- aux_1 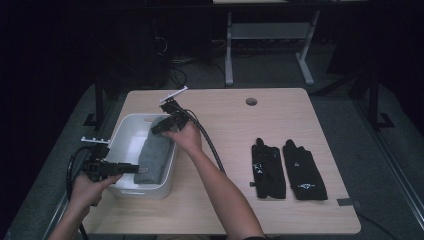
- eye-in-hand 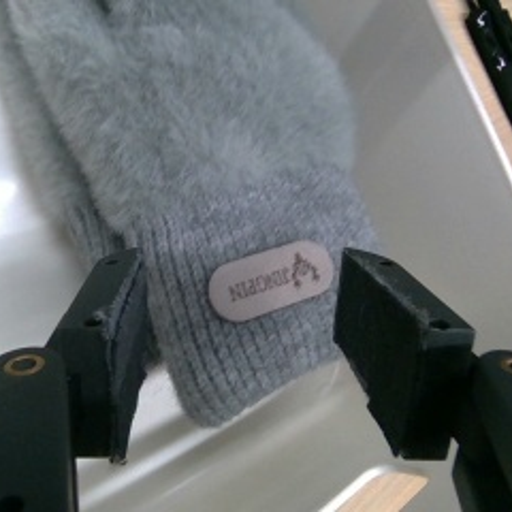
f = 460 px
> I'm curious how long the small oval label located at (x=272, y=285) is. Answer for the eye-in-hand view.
0.04 m.
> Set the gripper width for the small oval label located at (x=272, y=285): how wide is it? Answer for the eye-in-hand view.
0.02 m.
